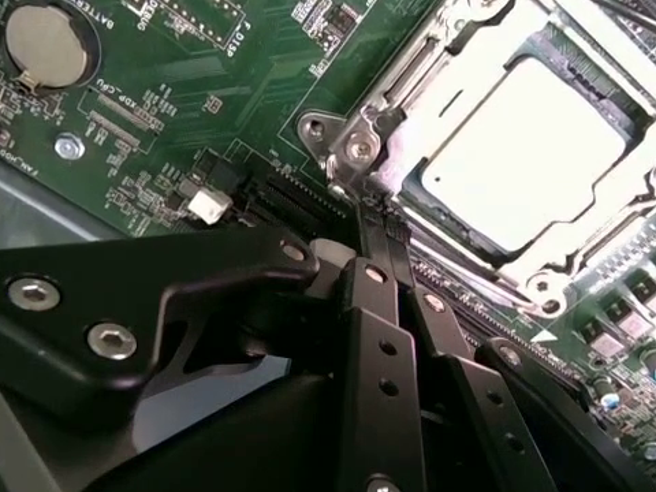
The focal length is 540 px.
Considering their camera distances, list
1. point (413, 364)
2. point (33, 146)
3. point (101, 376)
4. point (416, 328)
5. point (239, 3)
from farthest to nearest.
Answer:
point (33, 146), point (239, 3), point (416, 328), point (413, 364), point (101, 376)

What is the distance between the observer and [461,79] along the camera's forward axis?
134mm

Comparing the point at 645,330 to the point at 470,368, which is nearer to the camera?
the point at 470,368

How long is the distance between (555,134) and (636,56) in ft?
0.087

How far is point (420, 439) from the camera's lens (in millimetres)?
75

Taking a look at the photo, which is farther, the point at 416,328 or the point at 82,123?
the point at 82,123

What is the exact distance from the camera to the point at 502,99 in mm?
135

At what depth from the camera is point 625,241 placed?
160mm

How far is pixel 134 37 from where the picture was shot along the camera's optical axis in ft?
0.459

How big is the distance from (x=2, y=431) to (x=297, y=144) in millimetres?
103

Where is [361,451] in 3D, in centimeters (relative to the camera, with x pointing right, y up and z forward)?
(0.4, -2.6, 6.8)

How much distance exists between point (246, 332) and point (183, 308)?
0.021 metres

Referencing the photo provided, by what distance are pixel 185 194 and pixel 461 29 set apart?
0.284 ft

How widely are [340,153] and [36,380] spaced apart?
9.8 centimetres

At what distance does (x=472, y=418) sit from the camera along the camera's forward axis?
8.5 cm

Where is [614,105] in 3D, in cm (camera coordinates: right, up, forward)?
(7.4, 3.6, 13.9)

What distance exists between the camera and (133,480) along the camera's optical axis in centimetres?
6.0

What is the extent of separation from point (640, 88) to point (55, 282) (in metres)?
0.141

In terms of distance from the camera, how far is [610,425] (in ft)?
0.645

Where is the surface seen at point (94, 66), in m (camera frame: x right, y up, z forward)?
(-0.061, 0.047, 0.142)

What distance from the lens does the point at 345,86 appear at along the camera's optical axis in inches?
5.64

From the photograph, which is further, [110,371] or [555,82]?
[555,82]

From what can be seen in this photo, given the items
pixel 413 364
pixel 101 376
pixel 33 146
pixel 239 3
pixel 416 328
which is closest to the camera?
pixel 101 376
